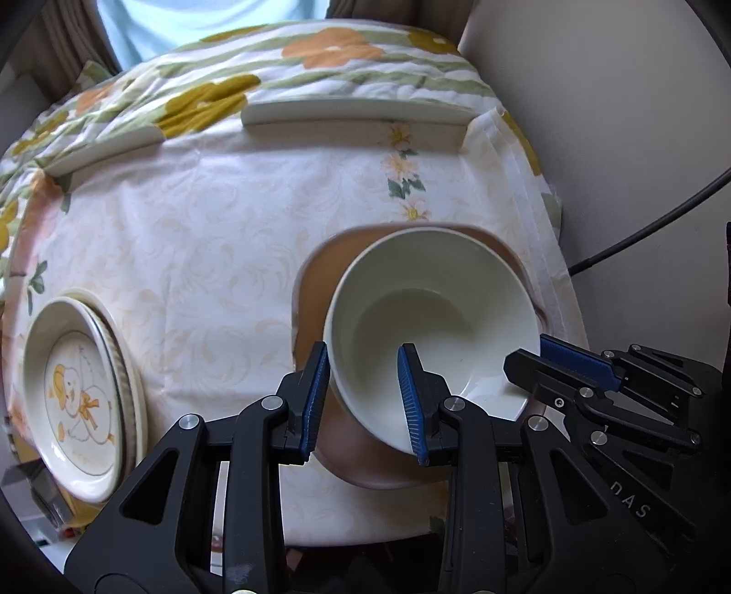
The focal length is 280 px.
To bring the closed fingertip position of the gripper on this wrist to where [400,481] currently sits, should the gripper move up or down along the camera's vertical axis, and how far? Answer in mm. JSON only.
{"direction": "down", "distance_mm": 63}

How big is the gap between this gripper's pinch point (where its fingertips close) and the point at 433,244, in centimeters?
6.3

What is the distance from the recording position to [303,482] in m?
0.155

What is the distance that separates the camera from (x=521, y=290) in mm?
131

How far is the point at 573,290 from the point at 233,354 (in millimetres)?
253

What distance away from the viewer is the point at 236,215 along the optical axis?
0.221 metres

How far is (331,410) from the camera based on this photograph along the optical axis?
0.122m

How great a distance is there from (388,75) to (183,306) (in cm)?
73.1

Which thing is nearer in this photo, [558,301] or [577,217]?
[558,301]

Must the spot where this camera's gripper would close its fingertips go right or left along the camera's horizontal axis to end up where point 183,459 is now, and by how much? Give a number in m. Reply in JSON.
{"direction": "left", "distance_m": 0.045}

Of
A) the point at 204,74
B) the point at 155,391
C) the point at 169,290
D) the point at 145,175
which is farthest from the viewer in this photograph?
the point at 204,74

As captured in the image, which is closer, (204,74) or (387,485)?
(387,485)

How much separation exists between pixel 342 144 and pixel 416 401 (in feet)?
0.827

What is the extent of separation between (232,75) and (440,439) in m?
0.857

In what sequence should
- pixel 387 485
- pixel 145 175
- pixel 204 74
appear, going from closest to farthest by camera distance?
pixel 387 485, pixel 145 175, pixel 204 74

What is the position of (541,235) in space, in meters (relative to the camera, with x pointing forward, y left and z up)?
(0.188, -0.138, 0.035)

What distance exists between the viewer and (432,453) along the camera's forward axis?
62 millimetres

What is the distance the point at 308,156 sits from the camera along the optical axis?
24.9cm

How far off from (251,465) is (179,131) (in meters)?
0.702

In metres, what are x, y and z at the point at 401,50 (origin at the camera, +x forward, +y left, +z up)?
(0.659, -0.112, 0.721)

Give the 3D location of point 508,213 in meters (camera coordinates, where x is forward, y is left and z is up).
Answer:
(0.225, -0.128, 0.060)

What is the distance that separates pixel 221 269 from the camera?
20.3 cm

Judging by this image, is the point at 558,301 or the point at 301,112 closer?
the point at 558,301

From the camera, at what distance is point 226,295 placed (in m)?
0.197

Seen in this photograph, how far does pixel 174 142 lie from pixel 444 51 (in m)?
0.928

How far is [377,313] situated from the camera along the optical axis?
0.142 m

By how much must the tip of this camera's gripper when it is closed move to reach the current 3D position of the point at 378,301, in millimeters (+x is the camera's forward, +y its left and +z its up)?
(12, -7, 24)
